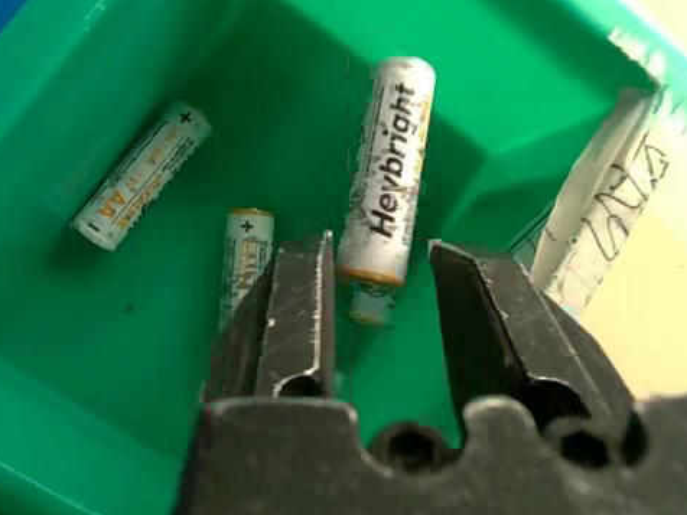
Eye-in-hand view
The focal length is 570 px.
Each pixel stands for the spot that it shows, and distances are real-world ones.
Point [123, 137] and point [261, 423]: distance? No need to be exact.

about 13 cm

Point [319, 338] and point [381, 276]: distance? No need to be exact.

about 7 cm

Point [337, 3] and point [619, 219]: distance? No need to be exact.

about 10 cm

How far does the camera sit from point [261, 423]? No need to be exact.

about 6 cm

Which is at a greater distance from the camera, point [123, 137] or point [619, 219]?

point [123, 137]

Which is nearer in depth, point [381, 276] or point [337, 3]?

point [381, 276]

From this vantage point, how far off is point [557, 0]? No need to be exact.

about 12 cm

